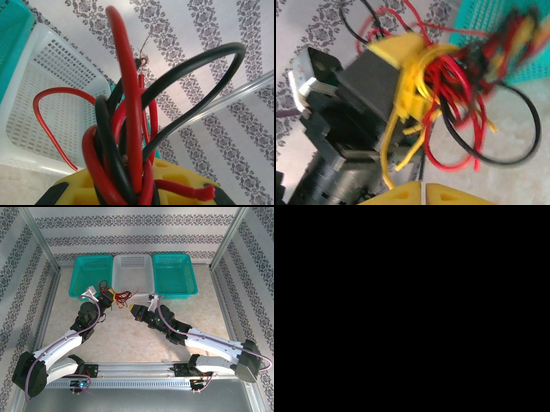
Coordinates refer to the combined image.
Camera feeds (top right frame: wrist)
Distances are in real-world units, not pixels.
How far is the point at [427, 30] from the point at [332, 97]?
63.0 cm
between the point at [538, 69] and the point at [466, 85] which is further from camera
the point at [538, 69]
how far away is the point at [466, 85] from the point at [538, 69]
28.0 cm
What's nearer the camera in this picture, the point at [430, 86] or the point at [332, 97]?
the point at [430, 86]
